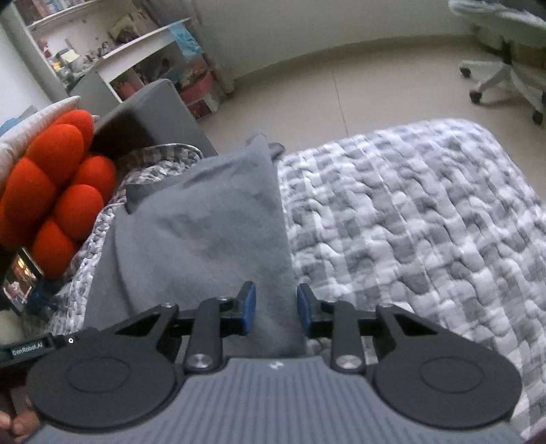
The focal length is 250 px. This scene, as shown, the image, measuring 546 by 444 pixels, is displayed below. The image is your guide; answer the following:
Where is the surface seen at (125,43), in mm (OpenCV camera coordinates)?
(-1039, -1275, 1190)

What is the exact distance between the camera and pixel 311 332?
9.1 centimetres

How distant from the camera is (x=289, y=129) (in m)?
1.171

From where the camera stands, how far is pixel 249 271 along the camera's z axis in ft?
0.666

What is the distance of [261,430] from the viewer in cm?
3.6

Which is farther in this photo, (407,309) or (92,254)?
(92,254)

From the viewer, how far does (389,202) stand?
0.665 feet

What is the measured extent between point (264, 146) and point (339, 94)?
1169 millimetres

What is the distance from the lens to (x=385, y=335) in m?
0.072

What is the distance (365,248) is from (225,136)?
1.385m

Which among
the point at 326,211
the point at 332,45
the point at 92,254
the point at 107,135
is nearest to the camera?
the point at 326,211

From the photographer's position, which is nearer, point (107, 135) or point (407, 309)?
point (407, 309)

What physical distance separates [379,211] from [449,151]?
10.8 centimetres

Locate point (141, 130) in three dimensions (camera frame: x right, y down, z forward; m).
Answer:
(-0.300, -0.217, 0.490)

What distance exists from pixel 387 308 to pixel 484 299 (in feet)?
0.366

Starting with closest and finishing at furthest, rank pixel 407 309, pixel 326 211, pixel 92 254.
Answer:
pixel 407 309 < pixel 326 211 < pixel 92 254

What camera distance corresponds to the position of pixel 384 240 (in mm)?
185

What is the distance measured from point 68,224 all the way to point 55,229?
39 mm

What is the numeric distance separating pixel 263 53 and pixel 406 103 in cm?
123.5

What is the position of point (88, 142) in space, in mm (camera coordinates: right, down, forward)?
(-442, -199, 460)

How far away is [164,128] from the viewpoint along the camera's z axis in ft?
1.779

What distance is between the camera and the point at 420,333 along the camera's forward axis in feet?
0.224

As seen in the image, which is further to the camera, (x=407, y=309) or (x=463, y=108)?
(x=463, y=108)
